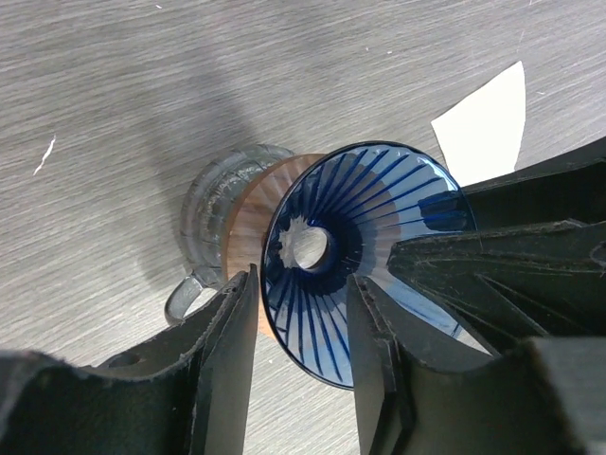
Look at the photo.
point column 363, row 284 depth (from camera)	12 centimeters.
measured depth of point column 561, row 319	13 centimeters.
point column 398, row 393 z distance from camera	7 centimeters.
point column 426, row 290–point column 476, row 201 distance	4 centimeters.
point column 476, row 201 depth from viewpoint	17 centimeters.
